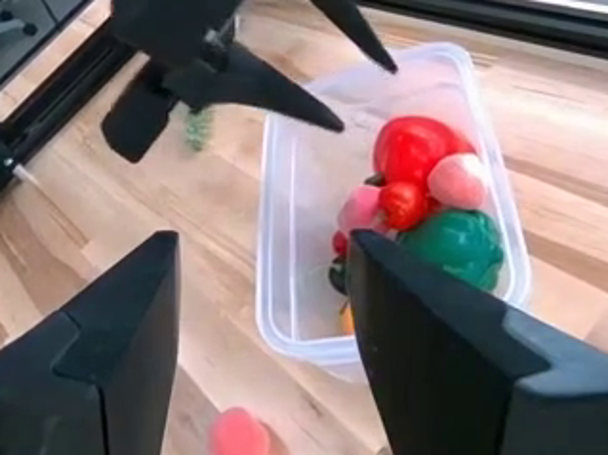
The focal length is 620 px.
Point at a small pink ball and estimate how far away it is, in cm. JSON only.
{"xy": [458, 183], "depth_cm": 31.8}
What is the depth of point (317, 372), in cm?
35.7
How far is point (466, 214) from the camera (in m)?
0.319
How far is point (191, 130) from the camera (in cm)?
54.8
